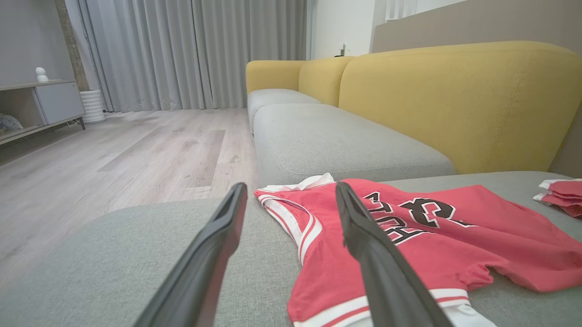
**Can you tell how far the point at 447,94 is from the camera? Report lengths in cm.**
72.6 cm.

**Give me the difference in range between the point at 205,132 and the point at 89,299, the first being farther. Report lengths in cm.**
190.8 cm.

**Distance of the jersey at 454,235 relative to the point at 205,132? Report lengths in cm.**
216.9 cm.

